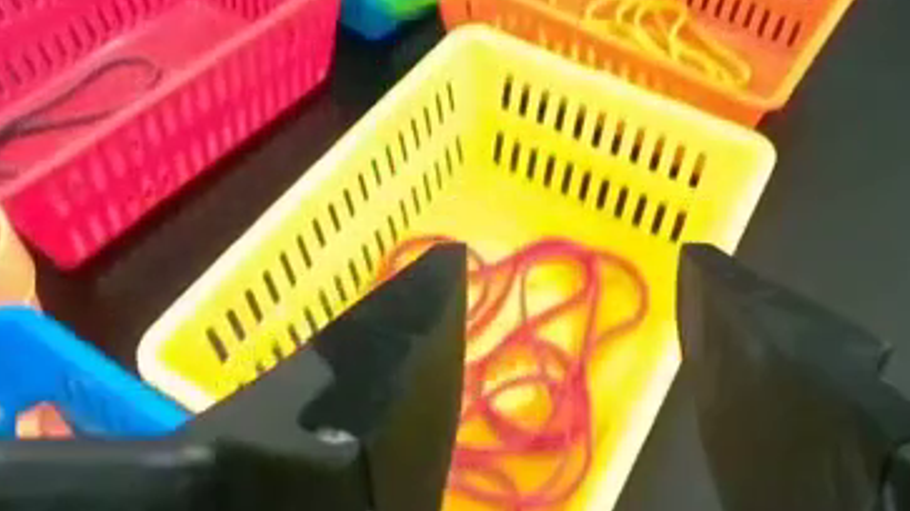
Consider the red basket at pixel (91, 58). Is the yellow basket at pixel (515, 151) to its right or its left in the image? Right
If the robot picked up the yellow basket at pixel (515, 151), which way would it have to carry it in the image to reach the red basket at pixel (91, 58), down or up? Up
